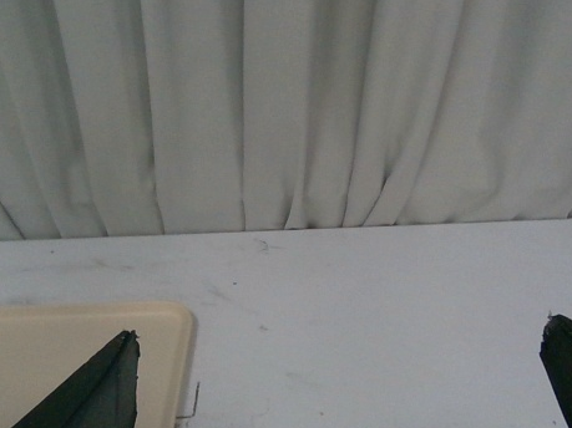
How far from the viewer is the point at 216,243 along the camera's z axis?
61.4 cm

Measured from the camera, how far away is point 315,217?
632mm

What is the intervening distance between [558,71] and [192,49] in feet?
1.248

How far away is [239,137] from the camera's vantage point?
21.70 inches

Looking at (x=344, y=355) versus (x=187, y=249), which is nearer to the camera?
(x=344, y=355)

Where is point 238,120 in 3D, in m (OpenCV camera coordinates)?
(-0.051, -0.102, 0.539)

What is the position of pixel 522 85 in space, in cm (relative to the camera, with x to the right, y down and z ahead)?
(25.4, -13.9, 53.5)

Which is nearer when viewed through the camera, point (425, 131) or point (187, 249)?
point (425, 131)

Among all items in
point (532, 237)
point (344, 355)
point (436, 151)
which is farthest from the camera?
point (532, 237)

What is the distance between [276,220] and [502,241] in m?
0.283

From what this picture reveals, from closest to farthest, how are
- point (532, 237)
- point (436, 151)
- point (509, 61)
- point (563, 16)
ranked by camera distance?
point (563, 16)
point (509, 61)
point (436, 151)
point (532, 237)

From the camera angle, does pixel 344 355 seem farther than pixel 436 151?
No

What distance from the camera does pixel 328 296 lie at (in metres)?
0.526

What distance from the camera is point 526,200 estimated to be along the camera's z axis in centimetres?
63.5

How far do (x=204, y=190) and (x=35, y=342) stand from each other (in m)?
0.242

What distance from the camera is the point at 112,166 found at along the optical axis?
55.3cm

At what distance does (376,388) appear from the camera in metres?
0.419

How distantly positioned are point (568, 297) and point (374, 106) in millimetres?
288

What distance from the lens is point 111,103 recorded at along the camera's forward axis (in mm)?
508

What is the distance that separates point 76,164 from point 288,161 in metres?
0.238

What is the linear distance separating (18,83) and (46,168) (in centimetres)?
9.9

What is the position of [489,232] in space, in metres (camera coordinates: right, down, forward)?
(0.260, 0.023, 0.637)

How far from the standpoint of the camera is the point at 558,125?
1.843 ft
